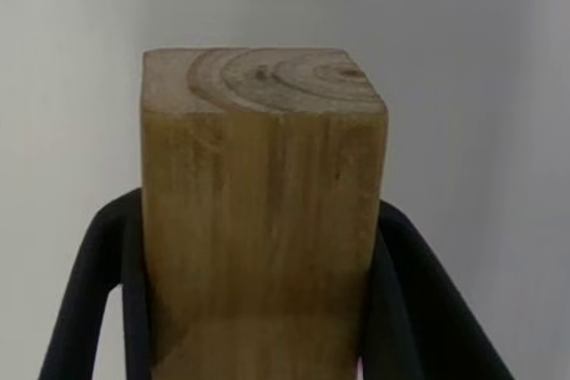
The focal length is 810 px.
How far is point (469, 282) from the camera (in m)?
0.21
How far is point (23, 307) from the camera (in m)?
0.22
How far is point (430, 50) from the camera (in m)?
0.18
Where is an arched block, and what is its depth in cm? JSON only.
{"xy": [262, 117], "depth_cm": 9.3}
